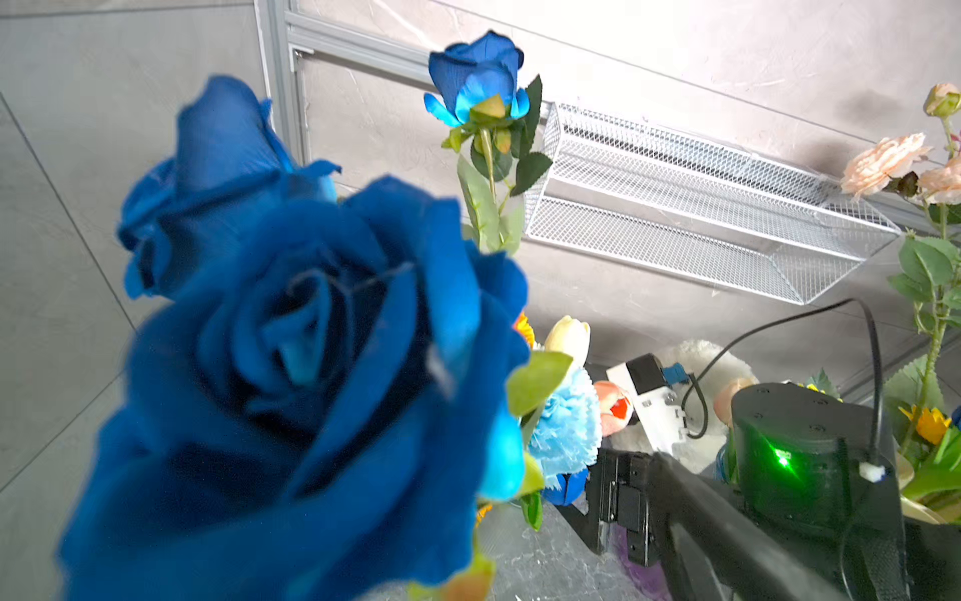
Prompt: what in-plane offset gets the end effector aligned with the dark blue tulip located at column 231, row 176 in the wrist cam view
Roughly is fine.
Response: Left by 3 inches and up by 3 inches.

Prompt: what in-plane offset gets the end effector aligned with the green leaf located at column 535, row 164 in the wrist cam view
Roughly is fine.
Response: Right by 1 inch and up by 2 inches.

Prompt: What's the forward offset of the green leaf located at column 535, row 164 from the fingertips along the tool axis? Roughly is fine.
Response: Roughly 7 inches.

